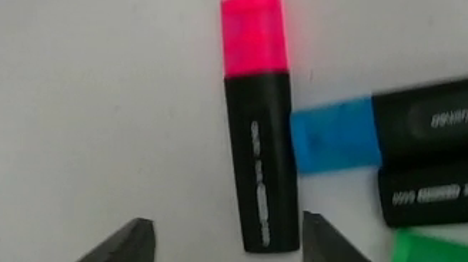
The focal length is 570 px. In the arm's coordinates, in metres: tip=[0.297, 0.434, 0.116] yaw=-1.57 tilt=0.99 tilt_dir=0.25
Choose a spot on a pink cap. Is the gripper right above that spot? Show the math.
Pink cap: pixel (253, 16)
Spot straight below the gripper: (312, 215)
Error right in the image: about -0.017 m
Error up in the image: about 0.079 m
Image right, in the arm's axes = (cos(yaw), sin(yaw)) = (cos(-1.57), sin(-1.57)) = (0.001, -1.000)
Image up, in the arm's axes = (-sin(yaw), cos(yaw)) = (1.000, 0.001)
Move = error right * image right + error up * image up = -0.017 * (0.001, -1.000) + 0.079 * (1.000, 0.001) = (0.079, 0.017) m
Target = tip + move = (0.297, 0.434) + (0.079, 0.017) = (0.376, 0.451) m
Length of the move = sqrt(0.079^2 + 0.017^2) = 0.081 m
Lined up (within 0.02 m)? 0.081 >= 0.02, so no
